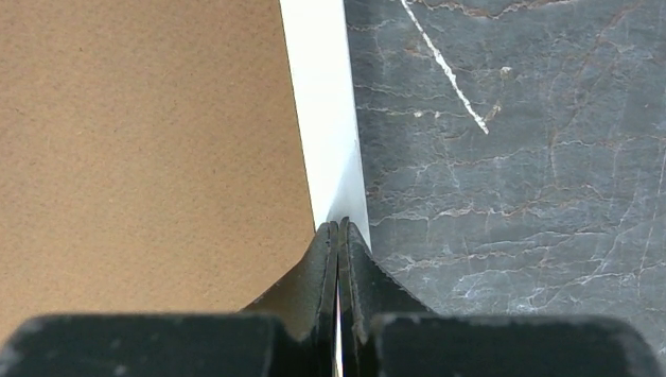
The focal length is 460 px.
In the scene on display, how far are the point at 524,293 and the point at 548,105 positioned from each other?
0.272 ft

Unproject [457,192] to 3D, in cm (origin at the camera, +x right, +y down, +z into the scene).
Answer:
(4.9, 0.2, 18.0)

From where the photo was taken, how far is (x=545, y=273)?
19.6 cm

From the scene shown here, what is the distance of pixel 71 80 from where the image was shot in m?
0.14

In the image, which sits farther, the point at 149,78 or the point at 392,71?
the point at 392,71

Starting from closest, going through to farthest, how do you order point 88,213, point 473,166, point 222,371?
point 222,371 → point 88,213 → point 473,166

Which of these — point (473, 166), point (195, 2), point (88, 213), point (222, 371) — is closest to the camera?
point (222, 371)

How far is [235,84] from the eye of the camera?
14.1cm

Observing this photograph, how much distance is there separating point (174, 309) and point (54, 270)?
4.3cm

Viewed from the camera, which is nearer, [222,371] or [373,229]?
[222,371]

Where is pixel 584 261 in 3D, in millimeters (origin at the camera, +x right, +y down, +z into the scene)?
(109, 32, 195)

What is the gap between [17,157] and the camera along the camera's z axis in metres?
0.15

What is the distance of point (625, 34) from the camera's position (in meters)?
0.16

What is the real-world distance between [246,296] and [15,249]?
80 millimetres

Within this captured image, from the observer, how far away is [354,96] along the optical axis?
163 mm

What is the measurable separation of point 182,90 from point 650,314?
0.22 metres

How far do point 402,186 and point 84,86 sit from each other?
113mm

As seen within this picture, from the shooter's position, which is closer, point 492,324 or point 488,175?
point 492,324

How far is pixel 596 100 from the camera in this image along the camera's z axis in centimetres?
16.9

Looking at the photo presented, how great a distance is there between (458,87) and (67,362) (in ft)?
0.51

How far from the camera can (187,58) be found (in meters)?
0.14

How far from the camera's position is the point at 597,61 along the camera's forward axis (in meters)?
0.16

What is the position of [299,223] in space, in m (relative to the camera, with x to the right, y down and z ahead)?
(-0.012, 0.012, 0.161)
